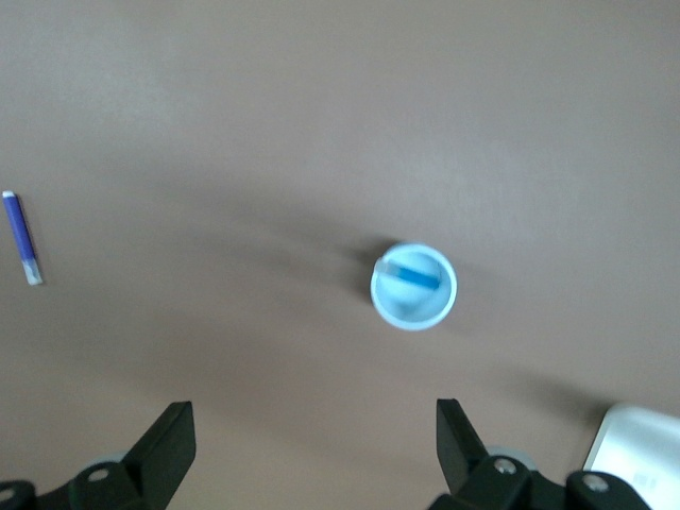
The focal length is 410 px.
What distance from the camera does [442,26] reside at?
48.7cm

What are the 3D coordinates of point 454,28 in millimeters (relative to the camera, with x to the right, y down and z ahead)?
(133, -272, 486)

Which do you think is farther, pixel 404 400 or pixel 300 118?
pixel 404 400

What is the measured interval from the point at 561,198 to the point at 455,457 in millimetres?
464

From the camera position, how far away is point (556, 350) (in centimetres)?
52.7

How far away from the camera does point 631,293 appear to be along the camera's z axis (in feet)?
1.667

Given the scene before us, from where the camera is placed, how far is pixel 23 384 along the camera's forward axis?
61.5 cm

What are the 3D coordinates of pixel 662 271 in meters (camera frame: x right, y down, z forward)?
(0.394, 0.018, 0.501)

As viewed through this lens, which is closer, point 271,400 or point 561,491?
point 561,491

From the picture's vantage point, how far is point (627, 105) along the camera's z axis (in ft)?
1.570

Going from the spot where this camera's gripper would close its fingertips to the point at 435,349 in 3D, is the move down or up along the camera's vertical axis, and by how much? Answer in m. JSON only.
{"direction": "down", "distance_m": 0.062}

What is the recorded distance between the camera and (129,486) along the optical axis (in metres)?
0.099

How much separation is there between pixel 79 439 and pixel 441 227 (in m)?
0.620

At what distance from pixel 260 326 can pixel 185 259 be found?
138 mm

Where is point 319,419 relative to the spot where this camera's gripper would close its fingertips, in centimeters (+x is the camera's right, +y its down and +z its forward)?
(-2.2, 16.8, 41.0)

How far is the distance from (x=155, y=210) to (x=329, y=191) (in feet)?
0.786

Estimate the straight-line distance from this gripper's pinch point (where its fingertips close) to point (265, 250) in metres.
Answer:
0.401

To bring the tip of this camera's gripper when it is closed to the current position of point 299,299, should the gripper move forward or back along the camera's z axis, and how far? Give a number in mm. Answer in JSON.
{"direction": "forward", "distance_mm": 389}

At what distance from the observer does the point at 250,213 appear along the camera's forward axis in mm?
543

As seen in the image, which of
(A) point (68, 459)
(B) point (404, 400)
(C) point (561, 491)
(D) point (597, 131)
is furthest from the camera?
(A) point (68, 459)

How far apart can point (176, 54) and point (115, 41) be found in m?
0.085

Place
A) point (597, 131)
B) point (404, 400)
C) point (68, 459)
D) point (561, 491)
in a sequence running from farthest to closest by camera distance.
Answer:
point (68, 459), point (404, 400), point (597, 131), point (561, 491)

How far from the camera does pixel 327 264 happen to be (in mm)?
542

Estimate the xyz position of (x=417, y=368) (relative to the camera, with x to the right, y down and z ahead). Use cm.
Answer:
(10.0, 14.9, 54.9)

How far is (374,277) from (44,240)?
18.75 inches

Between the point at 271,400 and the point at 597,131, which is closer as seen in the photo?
the point at 597,131

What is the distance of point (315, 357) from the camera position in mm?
562
